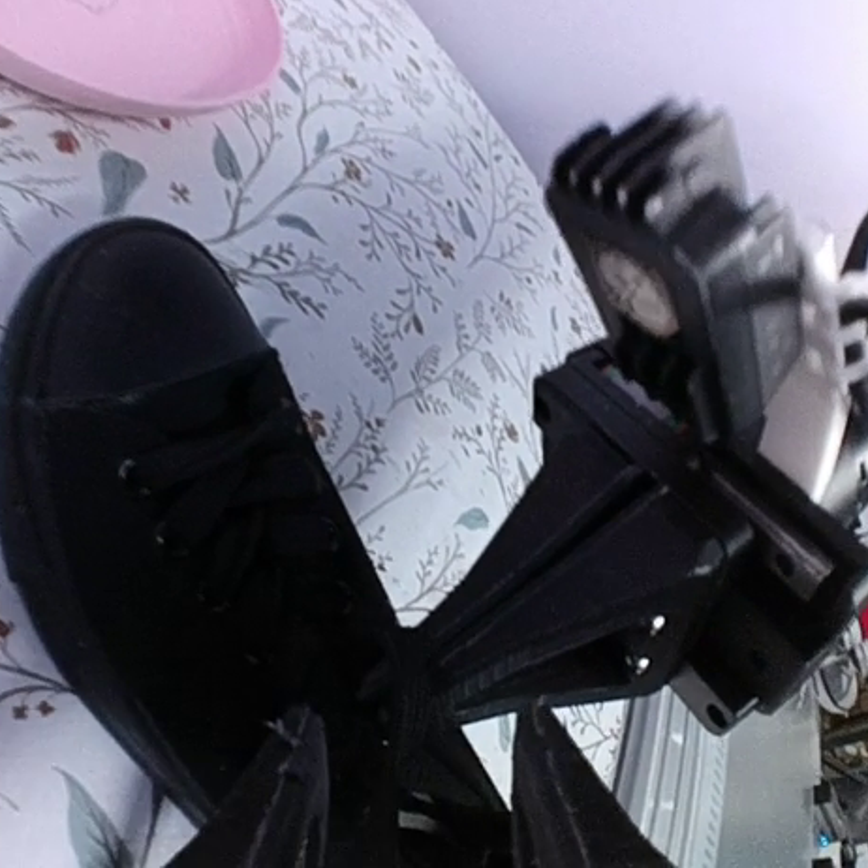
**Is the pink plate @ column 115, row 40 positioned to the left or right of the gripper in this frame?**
To line up with the pink plate @ column 115, row 40, the gripper must shift left.

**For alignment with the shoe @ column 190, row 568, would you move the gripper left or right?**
With the gripper as reference, the shoe @ column 190, row 568 sits to the left.

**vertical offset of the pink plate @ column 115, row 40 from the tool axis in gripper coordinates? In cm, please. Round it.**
For the arm to point straight at the pink plate @ column 115, row 40, its up/down shift in the gripper's frame is 13 cm up.

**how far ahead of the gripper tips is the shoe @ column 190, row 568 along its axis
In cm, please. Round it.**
Only counting the approach direction, the shoe @ column 190, row 568 is forward of the fingertip plane by 4 cm.

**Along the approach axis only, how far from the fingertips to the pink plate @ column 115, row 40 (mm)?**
In the gripper's forward direction, the gap from the tips to the pink plate @ column 115, row 40 measures 199 mm.

